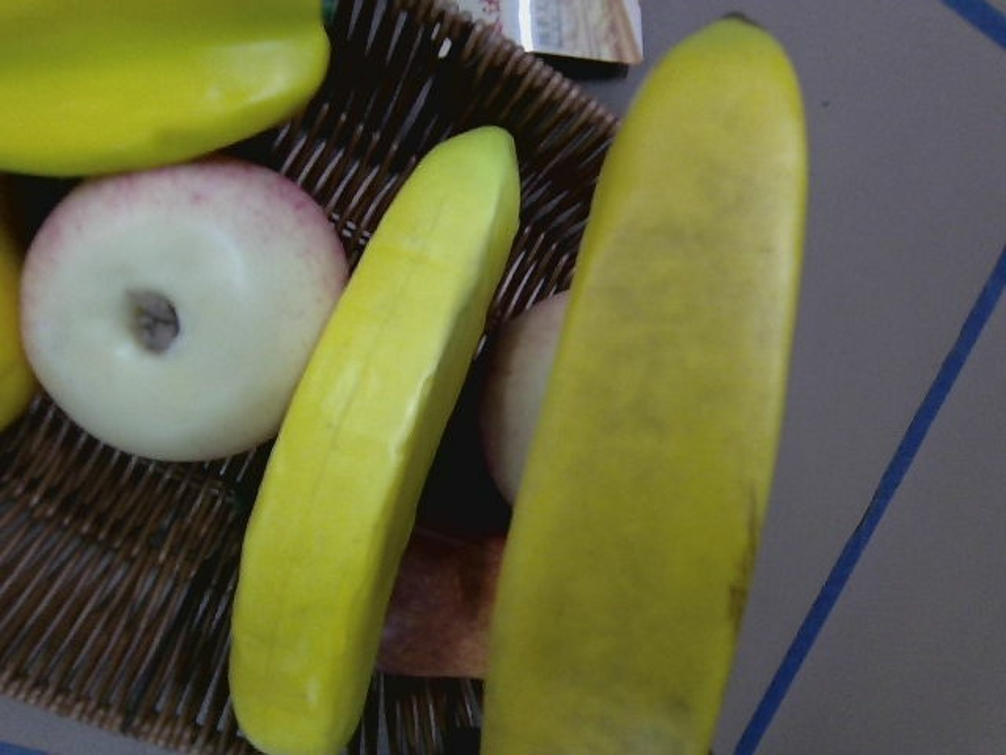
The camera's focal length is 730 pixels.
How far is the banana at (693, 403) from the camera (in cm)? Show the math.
True size ≈ 3.5 cm
Edge pixels: (552, 372), (779, 423)
Apparent size = √((779 − 552)² + (423 − 372)²) = 233 px
Depth = focal length × true size ÷ apparent size = 730 × 3.5 ÷ 233 = 11.0 cm
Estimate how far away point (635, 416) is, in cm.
11.0
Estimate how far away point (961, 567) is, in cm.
33.1
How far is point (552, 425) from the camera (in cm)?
11.6
